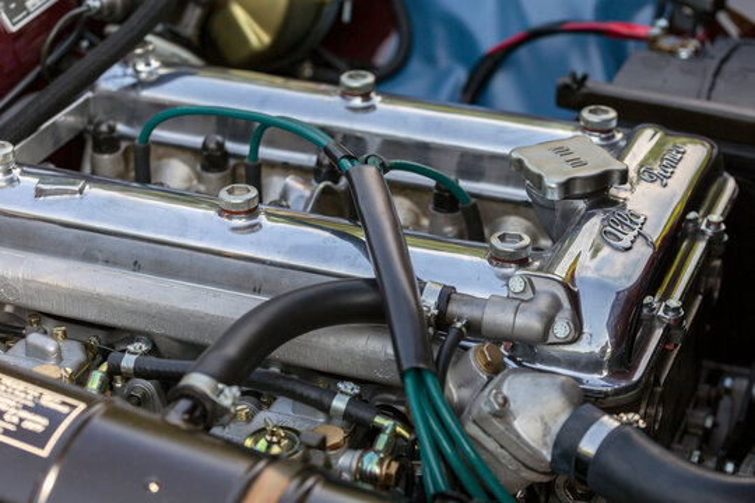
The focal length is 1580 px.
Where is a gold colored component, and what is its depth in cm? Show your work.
Pixel: (274, 440)
Edges: (246, 438), (298, 442)
Size in the image = sqrt((298 - 246)^2 + (442 - 438)^2) = 52 px
Actual size ≈ 3.1 cm
Distance from the camera = focal length * actual size / size in the image = 1580 * 3.1 / 52 = 94.2 cm
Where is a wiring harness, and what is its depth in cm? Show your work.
Pixel: (536, 34)
Edges: (464, 83), (646, 25)
Size in the image = sqrt((646 - 464)^2 + (83 - 25)^2) = 191 px
Actual size ≈ 19.7 cm
Distance from the camera = focal length * actual size / size in the image = 1580 * 19.7 / 191 = 163.0 cm
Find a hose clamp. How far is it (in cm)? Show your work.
Pixel: (592, 445)
Edges: (575, 478), (608, 415)
Size in the image = sqrt((608 - 575)^2 + (478 - 415)^2) = 71 px
Actual size ≈ 4.0 cm
Distance from the camera = focal length * actual size / size in the image = 1580 * 4.0 / 71 = 89.0 cm
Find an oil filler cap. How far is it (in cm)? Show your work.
Pixel: (568, 168)
Edges: (512, 162), (627, 172)
Size in the image = sqrt((627 - 512)^2 + (172 - 162)^2) = 115 px
Actual size ≈ 7.6 cm
Distance from the camera = focal length * actual size / size in the image = 1580 * 7.6 / 115 = 104.4 cm
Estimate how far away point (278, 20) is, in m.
1.558
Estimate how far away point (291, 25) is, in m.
1.576
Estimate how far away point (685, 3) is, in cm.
160.1
